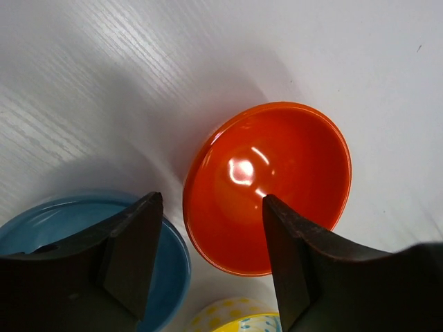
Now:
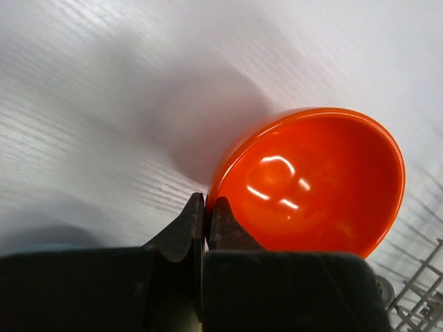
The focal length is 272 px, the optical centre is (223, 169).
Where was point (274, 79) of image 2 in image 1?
[335, 104]
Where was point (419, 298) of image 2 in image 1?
out of view
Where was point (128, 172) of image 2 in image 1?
hidden
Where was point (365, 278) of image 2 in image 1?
on the gripper
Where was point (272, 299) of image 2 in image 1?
on the gripper
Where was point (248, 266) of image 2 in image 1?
on the gripper
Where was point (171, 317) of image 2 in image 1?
on the gripper
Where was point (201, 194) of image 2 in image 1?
on the gripper
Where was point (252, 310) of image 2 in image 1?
on the gripper
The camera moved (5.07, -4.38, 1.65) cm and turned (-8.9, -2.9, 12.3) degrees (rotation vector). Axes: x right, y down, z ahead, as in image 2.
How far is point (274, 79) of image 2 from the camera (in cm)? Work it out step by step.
In image 1: (335, 104)
Lens distortion: small
With the camera's turn undone = (335, 104) rotated by (8.9, 2.9, -12.3) degrees = (336, 29)
Parallax in x = 336 − 274 = 62 px
Pixels from centre = 336 − 223 = 113 px
Depth = (focal length × move right − pixels from centre × move ahead) / parallax = (272 × 5.07 − 113 × 1.65) / 62 = (1379.04 − 186.45) / 62 = 1192.59 / 62 = 19.2 cm
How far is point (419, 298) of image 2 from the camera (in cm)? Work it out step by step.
In image 1: out of view, so can't triangulate
Depth by eye ≈ 36.8 cm
